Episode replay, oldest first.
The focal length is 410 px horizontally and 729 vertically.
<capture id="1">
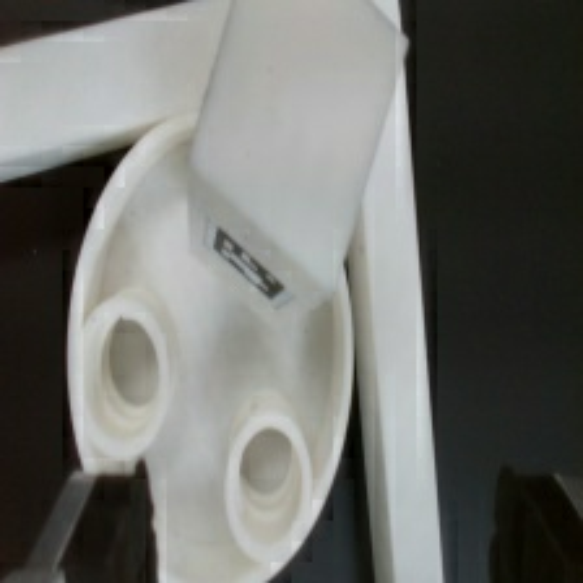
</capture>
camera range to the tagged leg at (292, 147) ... 9.0 cm
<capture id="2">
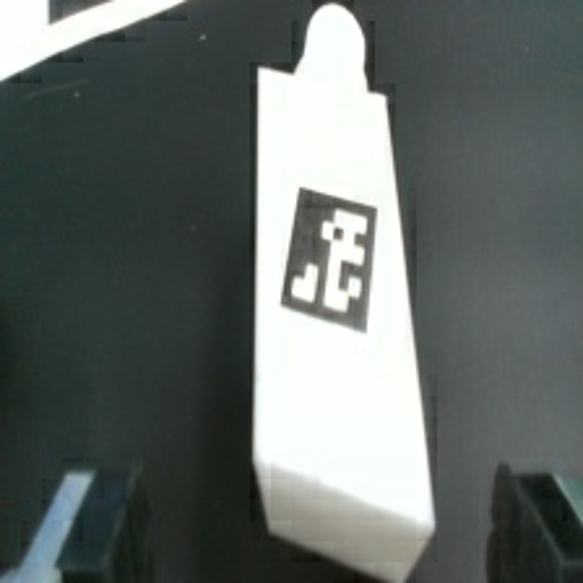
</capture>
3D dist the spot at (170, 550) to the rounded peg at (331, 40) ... 9.7 cm
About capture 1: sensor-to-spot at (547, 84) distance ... 19.1 cm
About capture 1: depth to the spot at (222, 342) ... 16.7 cm
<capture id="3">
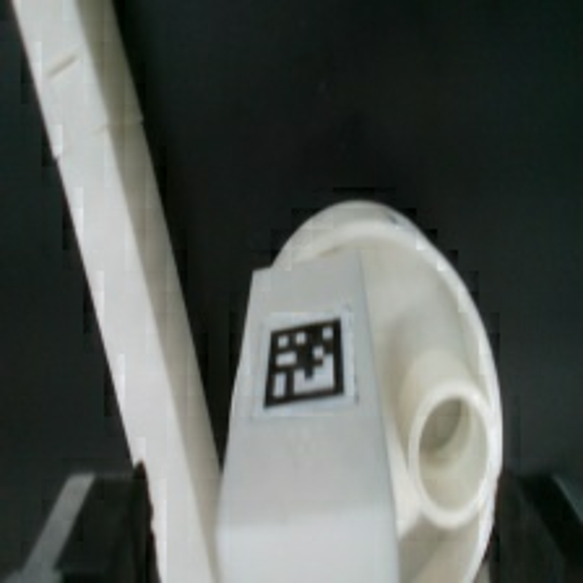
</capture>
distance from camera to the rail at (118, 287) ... 15.0 cm
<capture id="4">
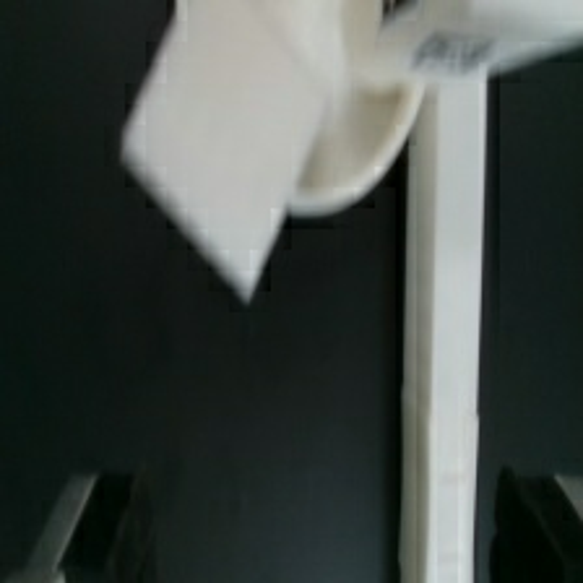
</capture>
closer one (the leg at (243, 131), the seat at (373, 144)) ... the leg
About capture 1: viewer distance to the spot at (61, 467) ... 16.9 cm
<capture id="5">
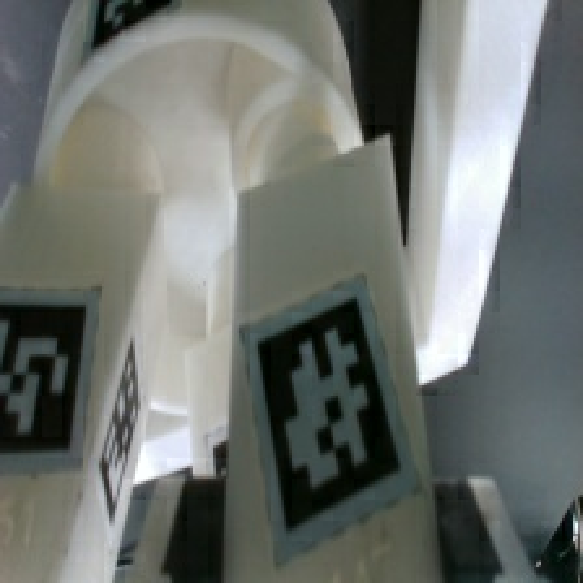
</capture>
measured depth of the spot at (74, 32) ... 10.7 cm
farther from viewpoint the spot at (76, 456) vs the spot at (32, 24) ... the spot at (32, 24)
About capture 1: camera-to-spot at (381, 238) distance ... 15.2 cm
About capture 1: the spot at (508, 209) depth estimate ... 19.2 cm
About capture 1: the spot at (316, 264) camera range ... 9.1 cm
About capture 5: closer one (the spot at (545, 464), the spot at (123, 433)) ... the spot at (123, 433)
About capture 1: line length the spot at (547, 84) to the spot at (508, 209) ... 3.7 cm
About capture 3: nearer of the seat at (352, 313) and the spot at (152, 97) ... the seat at (352, 313)
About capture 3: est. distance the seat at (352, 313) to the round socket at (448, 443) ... 8.0 cm
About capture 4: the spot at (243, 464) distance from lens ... 19.4 cm
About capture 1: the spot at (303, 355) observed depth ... 17.1 cm
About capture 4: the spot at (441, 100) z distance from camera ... 16.6 cm
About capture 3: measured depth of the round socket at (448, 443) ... 17.0 cm
